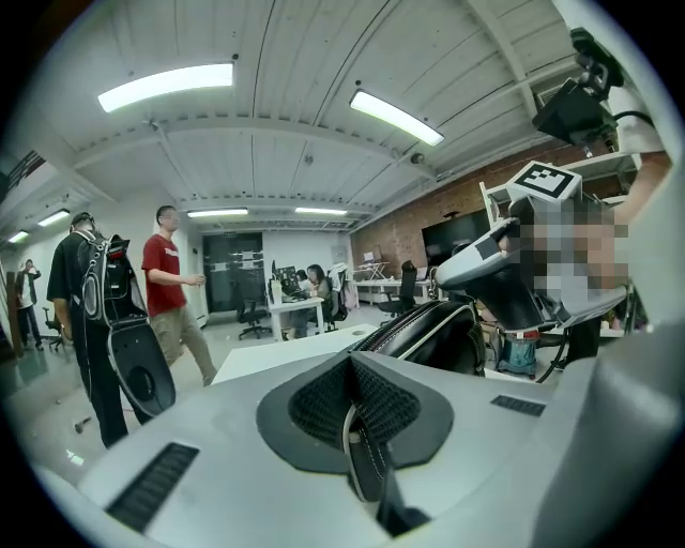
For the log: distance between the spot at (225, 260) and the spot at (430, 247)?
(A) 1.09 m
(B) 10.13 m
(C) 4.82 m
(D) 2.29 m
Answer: (C) 4.82 m
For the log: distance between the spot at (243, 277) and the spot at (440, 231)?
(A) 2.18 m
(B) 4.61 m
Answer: (B) 4.61 m
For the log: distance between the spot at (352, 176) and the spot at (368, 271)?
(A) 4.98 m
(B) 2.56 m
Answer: (B) 2.56 m
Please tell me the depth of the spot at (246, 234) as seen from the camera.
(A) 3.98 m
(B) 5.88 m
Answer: (A) 3.98 m
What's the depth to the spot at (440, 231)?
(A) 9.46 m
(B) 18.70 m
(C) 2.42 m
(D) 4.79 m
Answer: (C) 2.42 m
